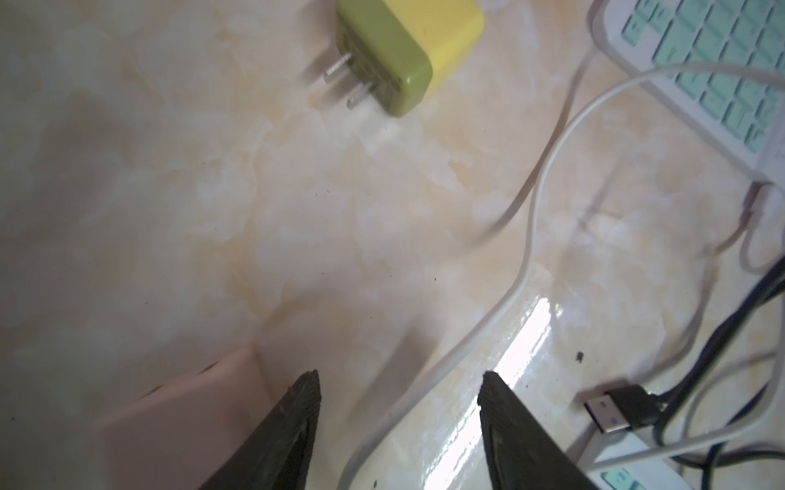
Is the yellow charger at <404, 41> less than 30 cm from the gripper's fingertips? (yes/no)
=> Yes
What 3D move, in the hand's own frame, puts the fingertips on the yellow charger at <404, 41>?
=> 0.3 cm right, 10.2 cm up, 5.7 cm forward
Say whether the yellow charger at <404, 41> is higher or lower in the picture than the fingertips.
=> Higher
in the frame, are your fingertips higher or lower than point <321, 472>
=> Higher
